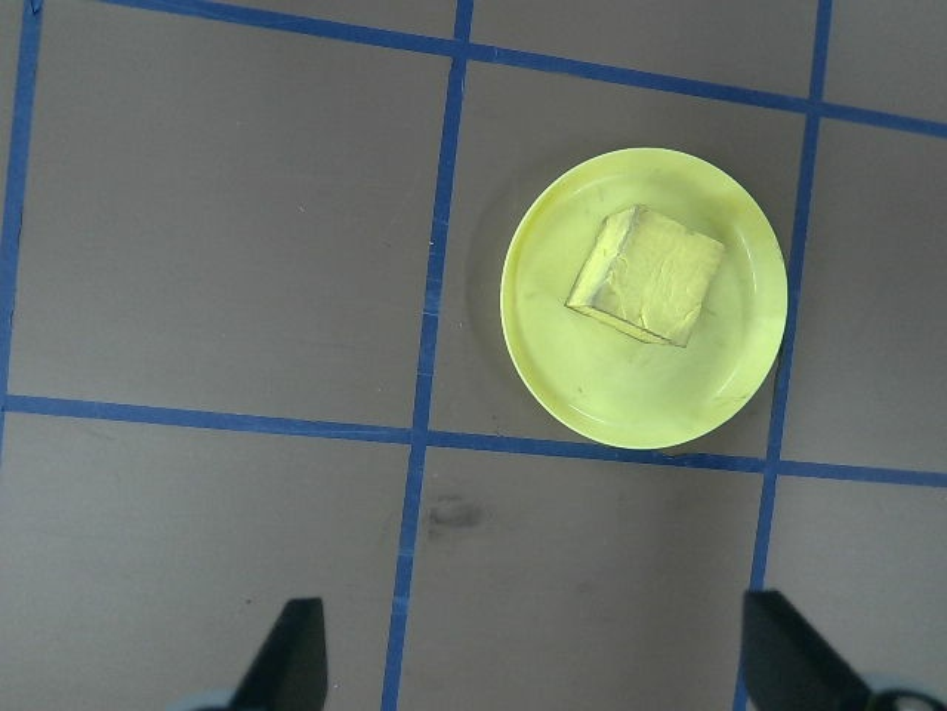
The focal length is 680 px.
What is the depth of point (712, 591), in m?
0.457
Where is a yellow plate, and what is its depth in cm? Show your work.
Pixel: (629, 393)
Opposite edges: (643, 148), (643, 448)
Apparent size = 448 - 148 = 300 px
Actual size ~ 18.4 cm
Depth = focal length * actual size / apparent size = 680 * 18.4 / 300 = 41.7 cm
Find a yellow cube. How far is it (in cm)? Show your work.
Pixel: (645, 274)
Opposite edges: (623, 330), (673, 221)
Apparent size = sqrt((673 - 623)**2 + (330 - 221)**2) = 120 px
Actual size ~ 6.5 cm
Depth = focal length * actual size / apparent size = 680 * 6.5 / 120 = 36.8 cm
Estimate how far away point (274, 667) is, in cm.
11.7
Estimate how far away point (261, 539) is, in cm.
41.4
